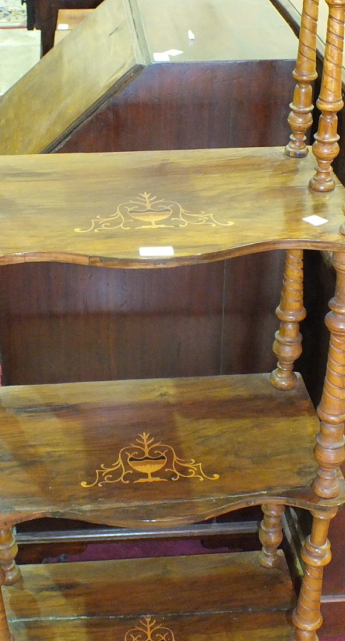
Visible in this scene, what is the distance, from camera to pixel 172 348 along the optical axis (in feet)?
7.10

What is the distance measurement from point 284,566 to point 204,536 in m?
0.30

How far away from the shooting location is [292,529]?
7.00 ft

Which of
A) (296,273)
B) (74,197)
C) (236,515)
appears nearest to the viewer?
(74,197)

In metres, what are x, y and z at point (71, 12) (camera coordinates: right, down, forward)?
(-0.39, -1.21, 3.54)

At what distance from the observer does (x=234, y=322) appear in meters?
2.13

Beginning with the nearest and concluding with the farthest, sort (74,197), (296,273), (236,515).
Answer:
1. (74,197)
2. (296,273)
3. (236,515)

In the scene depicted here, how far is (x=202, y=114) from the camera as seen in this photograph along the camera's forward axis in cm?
194

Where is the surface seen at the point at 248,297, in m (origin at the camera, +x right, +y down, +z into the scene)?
(0.17, -0.05, 2.09)

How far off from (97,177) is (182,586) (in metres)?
0.92

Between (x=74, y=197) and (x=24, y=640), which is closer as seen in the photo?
(x=74, y=197)

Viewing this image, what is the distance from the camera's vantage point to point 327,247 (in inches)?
55.0

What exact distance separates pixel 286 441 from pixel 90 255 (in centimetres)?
61

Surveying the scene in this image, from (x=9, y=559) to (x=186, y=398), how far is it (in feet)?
1.76

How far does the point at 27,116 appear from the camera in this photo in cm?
233

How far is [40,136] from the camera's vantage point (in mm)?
2086

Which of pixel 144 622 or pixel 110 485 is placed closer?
pixel 110 485

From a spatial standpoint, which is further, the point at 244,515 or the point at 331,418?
the point at 244,515

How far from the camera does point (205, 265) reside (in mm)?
2039

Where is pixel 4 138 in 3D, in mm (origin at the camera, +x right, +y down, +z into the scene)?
(-448, -485, 2406)

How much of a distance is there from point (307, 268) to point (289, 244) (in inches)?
23.9

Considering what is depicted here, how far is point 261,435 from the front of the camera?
5.69ft

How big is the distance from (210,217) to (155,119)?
58 centimetres
